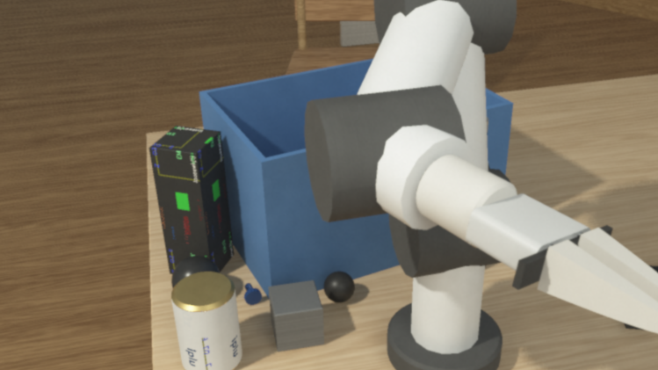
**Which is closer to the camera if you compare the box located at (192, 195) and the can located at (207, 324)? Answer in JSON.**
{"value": "can"}

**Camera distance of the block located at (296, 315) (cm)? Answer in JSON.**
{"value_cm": 88.5}

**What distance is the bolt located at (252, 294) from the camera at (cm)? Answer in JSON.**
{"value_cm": 98.1}

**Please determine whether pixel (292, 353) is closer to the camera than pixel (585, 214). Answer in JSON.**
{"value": true}

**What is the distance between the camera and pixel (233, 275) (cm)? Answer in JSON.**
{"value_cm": 105.1}

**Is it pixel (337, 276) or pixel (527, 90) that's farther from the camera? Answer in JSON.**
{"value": "pixel (527, 90)"}

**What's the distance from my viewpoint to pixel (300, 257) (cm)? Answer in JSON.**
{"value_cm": 97.4}

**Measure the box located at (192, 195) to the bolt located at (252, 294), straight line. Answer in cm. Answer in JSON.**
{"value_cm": 15.7}

